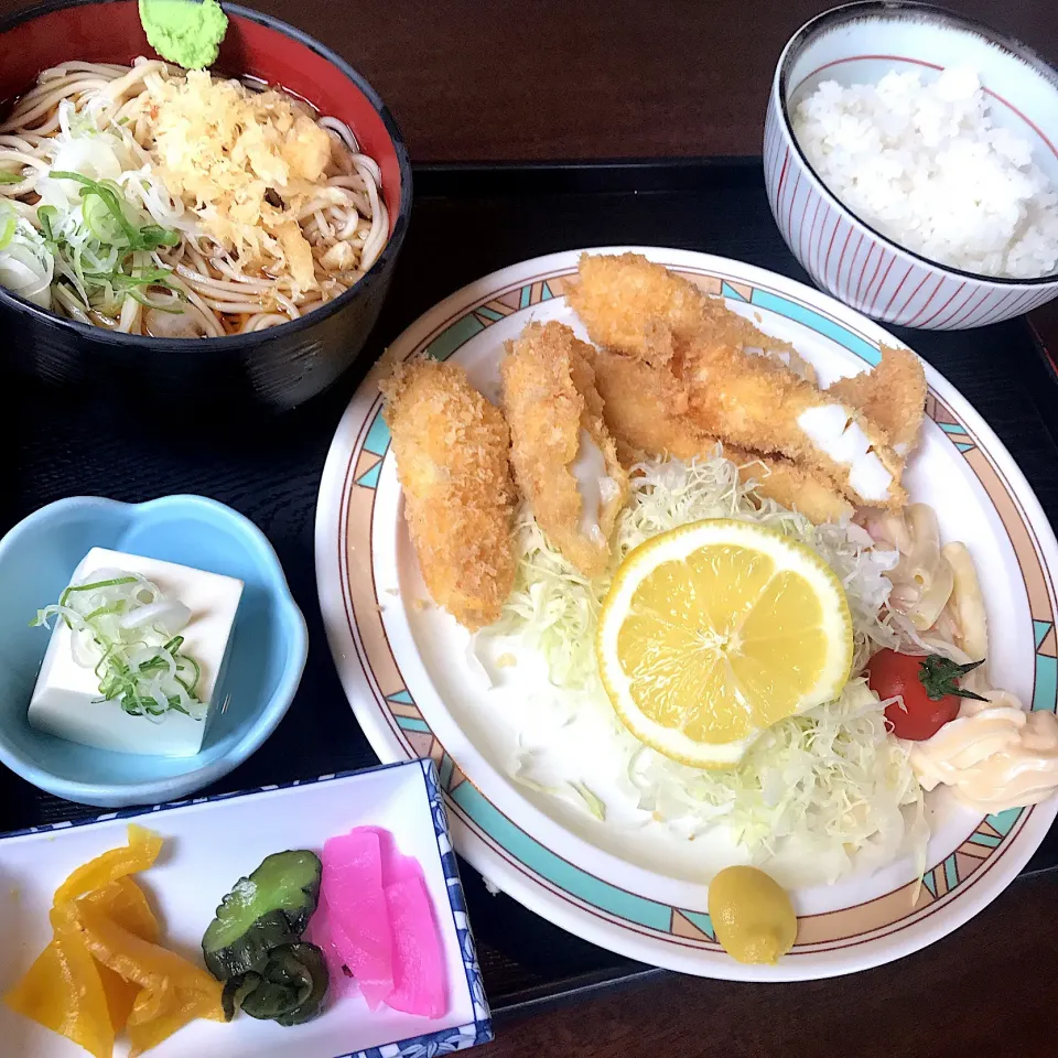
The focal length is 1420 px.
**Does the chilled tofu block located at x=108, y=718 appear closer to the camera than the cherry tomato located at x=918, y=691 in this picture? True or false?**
true

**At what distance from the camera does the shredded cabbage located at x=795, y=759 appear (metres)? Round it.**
about 0.45 m

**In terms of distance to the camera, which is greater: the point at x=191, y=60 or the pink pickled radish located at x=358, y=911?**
the point at x=191, y=60

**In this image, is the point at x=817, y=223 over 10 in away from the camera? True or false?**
true

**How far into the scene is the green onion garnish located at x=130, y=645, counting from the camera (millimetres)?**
about 373 mm

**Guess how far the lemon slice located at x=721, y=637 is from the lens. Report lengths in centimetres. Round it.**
about 43 cm

